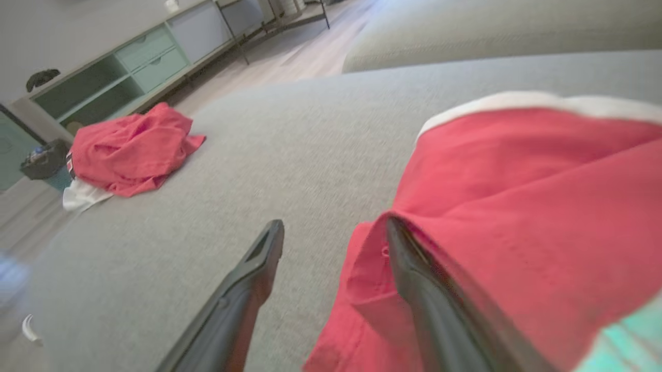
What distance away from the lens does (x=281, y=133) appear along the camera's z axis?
28.3cm

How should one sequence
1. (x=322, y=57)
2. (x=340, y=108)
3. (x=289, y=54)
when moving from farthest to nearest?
(x=289, y=54)
(x=322, y=57)
(x=340, y=108)

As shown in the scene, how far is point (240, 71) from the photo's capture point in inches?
77.90

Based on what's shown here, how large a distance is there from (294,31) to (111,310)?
270.6 cm

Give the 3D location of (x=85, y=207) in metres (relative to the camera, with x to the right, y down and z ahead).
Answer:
(-0.360, 0.002, 0.359)

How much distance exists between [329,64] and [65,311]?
1.585 meters

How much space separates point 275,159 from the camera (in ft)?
0.820

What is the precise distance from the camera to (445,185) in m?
0.106

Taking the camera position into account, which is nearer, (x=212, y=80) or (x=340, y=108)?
(x=340, y=108)

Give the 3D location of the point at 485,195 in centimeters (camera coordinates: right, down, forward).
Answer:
(5.9, -0.4, 9.6)

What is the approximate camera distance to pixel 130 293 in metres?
0.210

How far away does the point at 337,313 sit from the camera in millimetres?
131

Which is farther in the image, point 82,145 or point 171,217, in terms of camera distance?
point 82,145

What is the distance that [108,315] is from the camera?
0.680 feet

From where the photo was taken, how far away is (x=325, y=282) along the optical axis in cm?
14.9

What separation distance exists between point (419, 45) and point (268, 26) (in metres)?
2.795

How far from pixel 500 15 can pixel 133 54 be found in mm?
2145

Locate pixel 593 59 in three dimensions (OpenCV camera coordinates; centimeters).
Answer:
(23.3, -13.1, 21.2)

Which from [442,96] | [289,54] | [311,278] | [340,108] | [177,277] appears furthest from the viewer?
[289,54]

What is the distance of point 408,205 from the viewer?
0.112 m

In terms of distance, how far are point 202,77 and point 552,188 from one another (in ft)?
9.091

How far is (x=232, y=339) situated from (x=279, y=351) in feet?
0.274

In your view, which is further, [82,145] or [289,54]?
[289,54]
